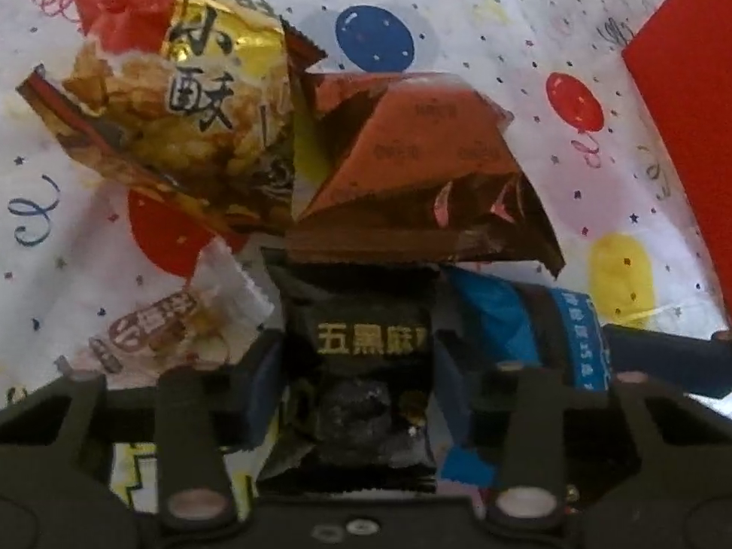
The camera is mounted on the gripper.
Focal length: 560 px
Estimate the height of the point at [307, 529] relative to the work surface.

about 3.9 inches

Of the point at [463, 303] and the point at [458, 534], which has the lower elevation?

the point at [463, 303]

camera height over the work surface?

about 6.5 inches

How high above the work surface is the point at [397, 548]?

about 4.1 inches

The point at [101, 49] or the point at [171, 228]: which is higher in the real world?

the point at [101, 49]

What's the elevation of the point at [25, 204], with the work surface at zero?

about 0.0 inches

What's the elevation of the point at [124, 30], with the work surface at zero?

about 2.4 inches

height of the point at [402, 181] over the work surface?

about 1.8 inches

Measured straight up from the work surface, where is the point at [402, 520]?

about 4.0 inches

